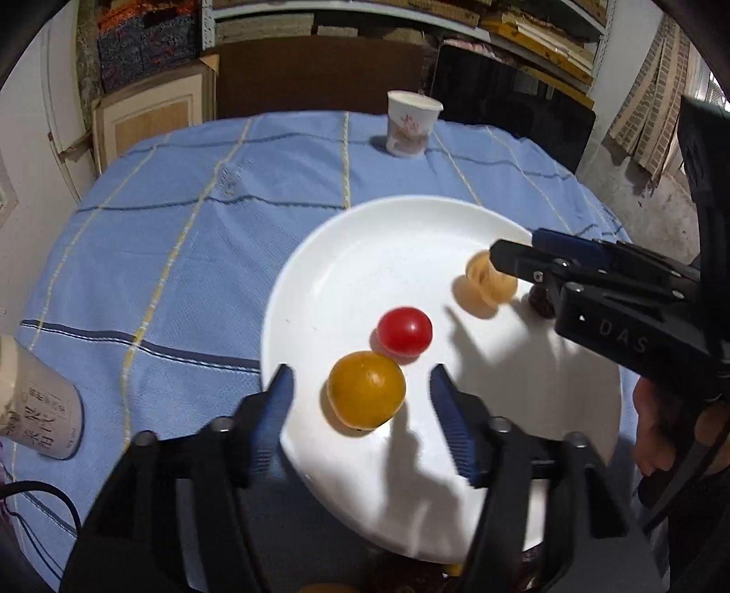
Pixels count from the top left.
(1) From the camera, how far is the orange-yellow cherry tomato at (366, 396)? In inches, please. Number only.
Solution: 4.7
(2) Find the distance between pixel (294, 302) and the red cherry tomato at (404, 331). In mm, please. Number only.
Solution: 63
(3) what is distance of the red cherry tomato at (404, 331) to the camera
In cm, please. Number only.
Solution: 15.1
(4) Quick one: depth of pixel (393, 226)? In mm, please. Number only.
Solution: 211
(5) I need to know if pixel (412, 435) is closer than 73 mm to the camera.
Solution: no
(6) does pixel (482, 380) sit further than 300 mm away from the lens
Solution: no
